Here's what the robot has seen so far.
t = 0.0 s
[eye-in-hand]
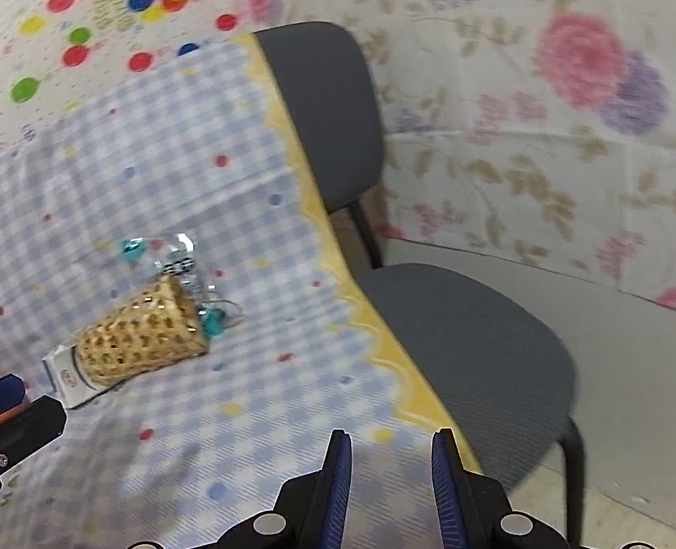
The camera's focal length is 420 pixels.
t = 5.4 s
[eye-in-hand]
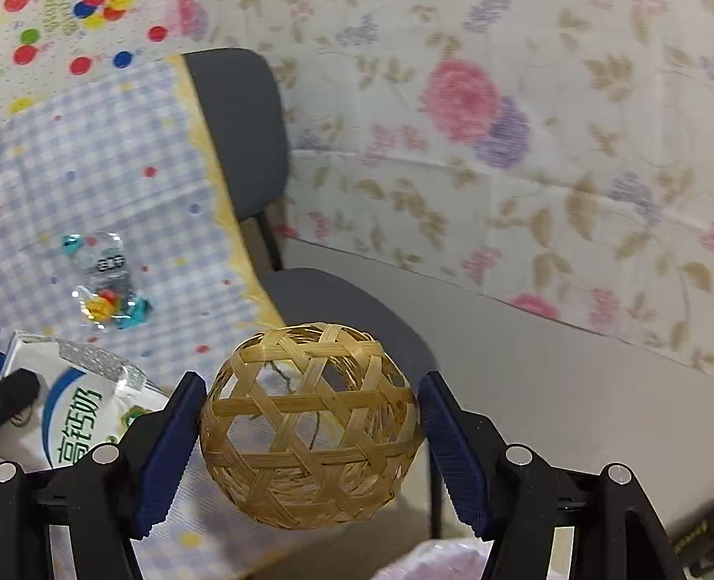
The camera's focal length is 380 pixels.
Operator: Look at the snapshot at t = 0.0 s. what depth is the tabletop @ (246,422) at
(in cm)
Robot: 31.1
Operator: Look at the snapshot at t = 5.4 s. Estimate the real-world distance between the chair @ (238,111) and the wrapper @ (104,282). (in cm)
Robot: 30.9
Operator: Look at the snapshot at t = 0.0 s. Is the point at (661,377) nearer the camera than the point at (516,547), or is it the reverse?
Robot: point at (516,547)
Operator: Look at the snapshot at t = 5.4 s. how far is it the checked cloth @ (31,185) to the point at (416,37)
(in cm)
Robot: 56.2
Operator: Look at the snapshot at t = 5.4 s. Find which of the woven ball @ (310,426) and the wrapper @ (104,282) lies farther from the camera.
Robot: wrapper
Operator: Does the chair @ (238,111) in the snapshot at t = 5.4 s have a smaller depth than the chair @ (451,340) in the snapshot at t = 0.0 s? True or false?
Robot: false
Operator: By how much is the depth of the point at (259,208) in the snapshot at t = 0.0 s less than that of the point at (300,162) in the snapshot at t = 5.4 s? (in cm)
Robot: 13.6
